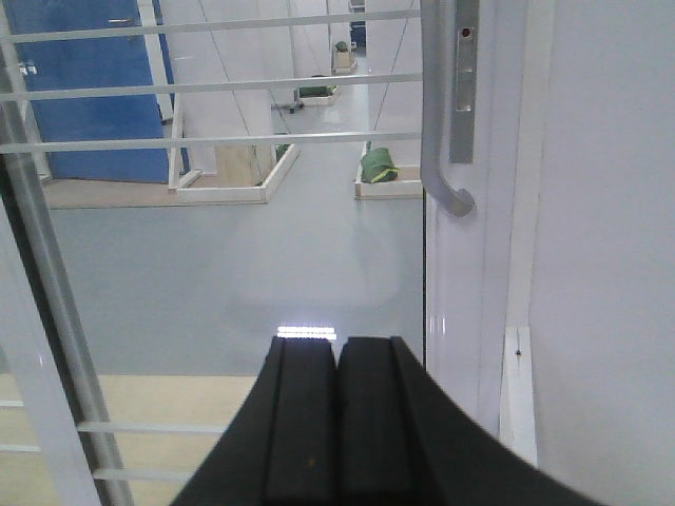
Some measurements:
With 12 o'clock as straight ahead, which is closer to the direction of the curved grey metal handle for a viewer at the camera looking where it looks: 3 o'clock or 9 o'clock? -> 3 o'clock
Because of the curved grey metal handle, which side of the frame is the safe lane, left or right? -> left
